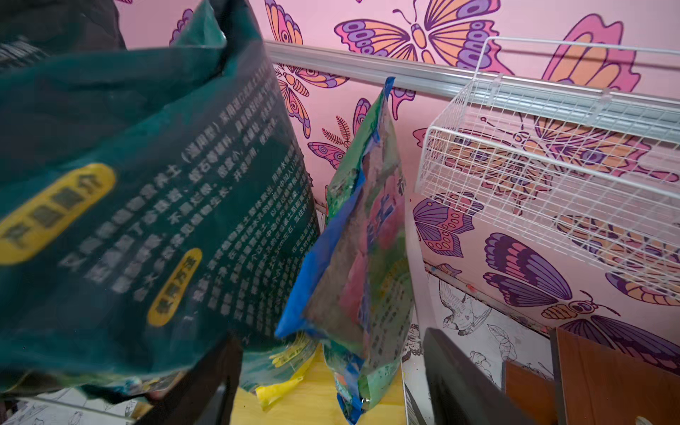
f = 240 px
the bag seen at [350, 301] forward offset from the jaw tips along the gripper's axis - 1.7 cm
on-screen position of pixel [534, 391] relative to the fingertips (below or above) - below
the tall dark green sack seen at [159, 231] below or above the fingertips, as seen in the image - above
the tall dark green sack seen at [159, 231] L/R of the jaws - left
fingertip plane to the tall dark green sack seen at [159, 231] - 1.5 cm
